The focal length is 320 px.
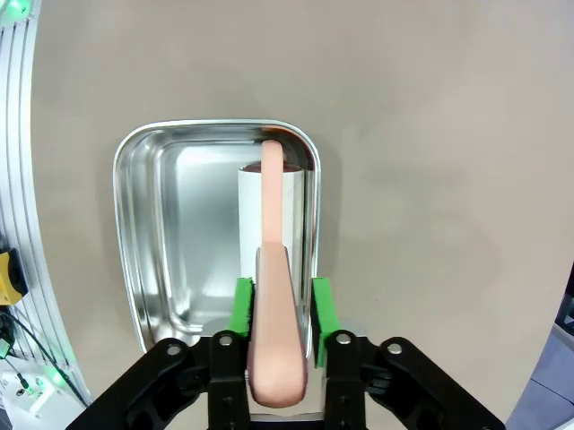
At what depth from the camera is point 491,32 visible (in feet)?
0.730

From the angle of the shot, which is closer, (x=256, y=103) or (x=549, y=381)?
(x=256, y=103)

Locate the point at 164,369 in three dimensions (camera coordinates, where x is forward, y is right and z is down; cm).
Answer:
(9.2, -4.0, 4.8)

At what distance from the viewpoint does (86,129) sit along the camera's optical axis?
22.3 centimetres

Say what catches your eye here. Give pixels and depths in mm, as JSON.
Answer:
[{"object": "white roller", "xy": [252, 216], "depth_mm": 202}, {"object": "small steel pan", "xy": [147, 233], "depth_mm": 227}]

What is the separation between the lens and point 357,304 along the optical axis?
27.9cm

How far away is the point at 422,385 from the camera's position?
8.7 centimetres

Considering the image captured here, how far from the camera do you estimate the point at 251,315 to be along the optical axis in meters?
0.127

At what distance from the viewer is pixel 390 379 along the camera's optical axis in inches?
3.90

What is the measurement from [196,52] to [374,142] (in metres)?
0.153

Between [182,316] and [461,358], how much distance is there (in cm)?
30.1

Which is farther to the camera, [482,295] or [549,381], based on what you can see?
[549,381]

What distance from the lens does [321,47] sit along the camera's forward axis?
8.74 inches

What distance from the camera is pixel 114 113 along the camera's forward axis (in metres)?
0.222

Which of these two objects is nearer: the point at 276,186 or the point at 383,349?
the point at 383,349

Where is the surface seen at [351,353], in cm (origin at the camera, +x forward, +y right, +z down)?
(10.1, 2.1, 4.4)

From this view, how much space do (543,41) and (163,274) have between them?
43.5 cm

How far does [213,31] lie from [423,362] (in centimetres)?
24.6
